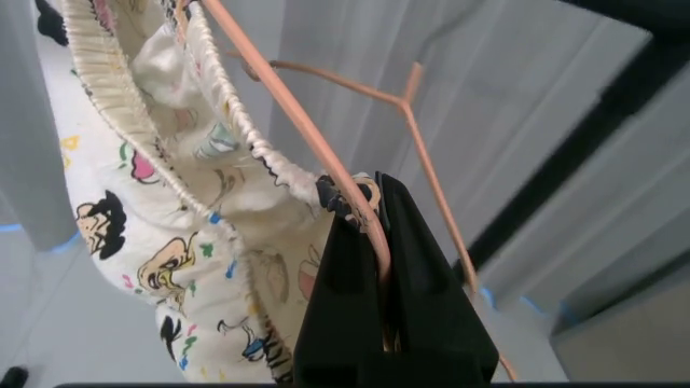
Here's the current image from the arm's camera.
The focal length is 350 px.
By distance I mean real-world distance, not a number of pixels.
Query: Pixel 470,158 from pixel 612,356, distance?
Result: About 82 cm.
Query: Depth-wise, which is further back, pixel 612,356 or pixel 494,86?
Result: Pixel 612,356.
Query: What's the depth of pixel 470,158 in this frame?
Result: About 95 cm.
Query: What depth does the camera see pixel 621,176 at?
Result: About 99 cm.
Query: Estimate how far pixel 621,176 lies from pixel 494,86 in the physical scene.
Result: About 54 cm.
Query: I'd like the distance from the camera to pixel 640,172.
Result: About 98 cm.
